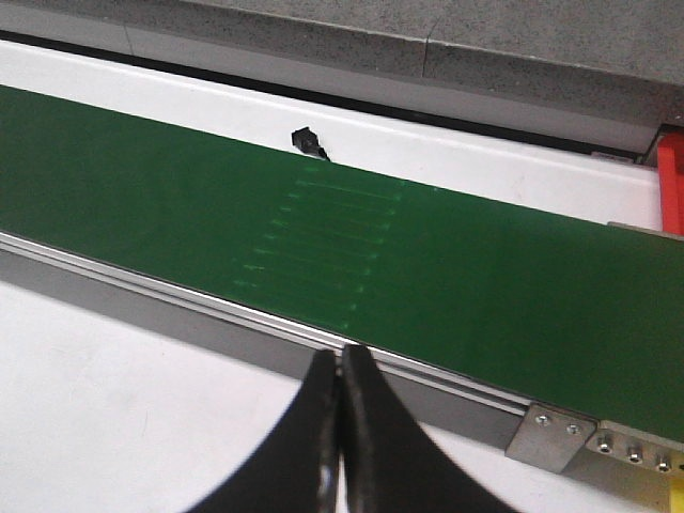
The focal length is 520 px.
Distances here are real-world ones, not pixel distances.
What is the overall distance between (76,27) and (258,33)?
255mm

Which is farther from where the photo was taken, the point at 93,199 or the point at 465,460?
the point at 93,199

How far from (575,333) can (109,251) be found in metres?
0.297

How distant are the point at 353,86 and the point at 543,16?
200 millimetres

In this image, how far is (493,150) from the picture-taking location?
53.7 centimetres

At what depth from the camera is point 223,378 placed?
36.8 cm

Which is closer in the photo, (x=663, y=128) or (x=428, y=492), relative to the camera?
(x=428, y=492)

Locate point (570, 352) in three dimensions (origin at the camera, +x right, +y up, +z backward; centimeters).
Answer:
(13.1, -6.1, -30.0)

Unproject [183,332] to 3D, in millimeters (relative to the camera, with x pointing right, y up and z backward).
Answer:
(-112, -64, -381)

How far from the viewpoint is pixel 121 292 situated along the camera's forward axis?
37.9 cm

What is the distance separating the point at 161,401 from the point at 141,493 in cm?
5.9

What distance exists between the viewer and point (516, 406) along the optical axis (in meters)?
0.291

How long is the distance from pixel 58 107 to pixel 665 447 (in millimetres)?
508

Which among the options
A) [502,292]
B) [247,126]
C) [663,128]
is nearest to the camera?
[502,292]

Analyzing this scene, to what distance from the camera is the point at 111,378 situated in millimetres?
368

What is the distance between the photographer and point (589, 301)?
0.323 metres

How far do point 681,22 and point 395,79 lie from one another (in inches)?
11.04

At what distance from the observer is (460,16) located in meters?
0.525

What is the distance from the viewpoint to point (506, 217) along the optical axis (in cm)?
37.1

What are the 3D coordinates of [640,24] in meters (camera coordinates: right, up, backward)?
(0.292, 0.213, -0.513)

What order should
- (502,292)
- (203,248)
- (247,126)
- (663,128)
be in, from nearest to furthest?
(502,292) → (203,248) → (663,128) → (247,126)

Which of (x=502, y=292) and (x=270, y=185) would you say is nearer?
(x=502, y=292)

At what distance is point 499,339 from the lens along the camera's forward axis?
306mm
